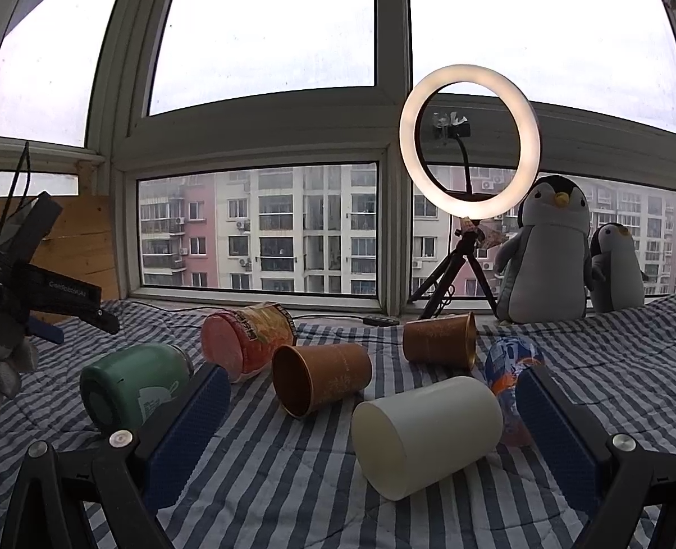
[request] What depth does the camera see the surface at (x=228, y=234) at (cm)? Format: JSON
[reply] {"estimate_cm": 78.3}
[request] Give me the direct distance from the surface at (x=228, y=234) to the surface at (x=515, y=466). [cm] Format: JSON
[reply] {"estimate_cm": 73.2}
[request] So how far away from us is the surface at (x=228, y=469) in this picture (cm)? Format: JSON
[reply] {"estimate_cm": 23.2}
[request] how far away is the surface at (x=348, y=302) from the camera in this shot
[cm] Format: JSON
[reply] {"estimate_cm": 72.3}
